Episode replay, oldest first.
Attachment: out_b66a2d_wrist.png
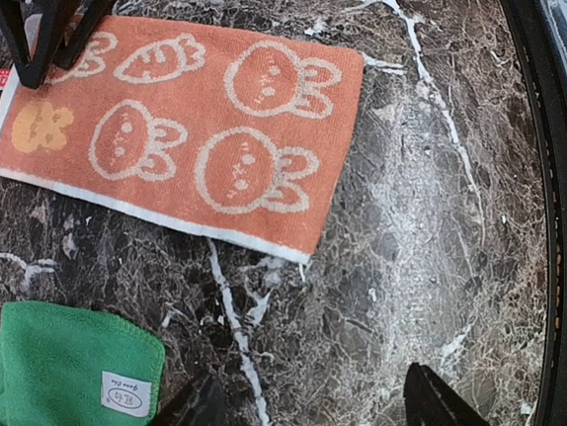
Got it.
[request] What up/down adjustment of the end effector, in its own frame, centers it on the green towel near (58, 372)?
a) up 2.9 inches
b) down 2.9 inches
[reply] b
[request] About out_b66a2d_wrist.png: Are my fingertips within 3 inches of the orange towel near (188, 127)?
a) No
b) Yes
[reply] a
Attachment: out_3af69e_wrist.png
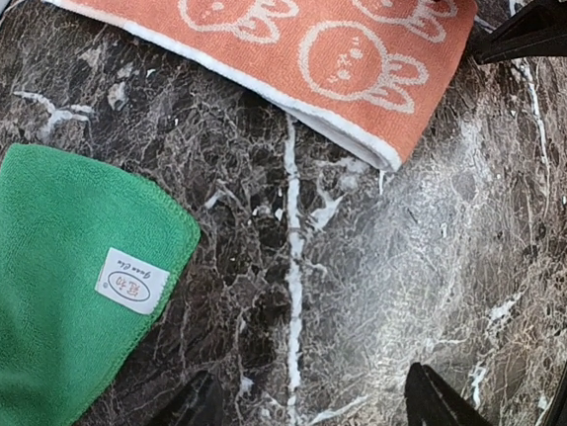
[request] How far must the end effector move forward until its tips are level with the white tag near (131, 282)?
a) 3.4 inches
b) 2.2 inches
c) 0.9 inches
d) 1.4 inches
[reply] b
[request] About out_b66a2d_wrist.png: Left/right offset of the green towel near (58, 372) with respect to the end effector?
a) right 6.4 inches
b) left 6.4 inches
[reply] b
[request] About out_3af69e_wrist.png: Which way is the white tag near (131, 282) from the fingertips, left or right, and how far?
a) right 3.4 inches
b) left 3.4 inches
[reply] b
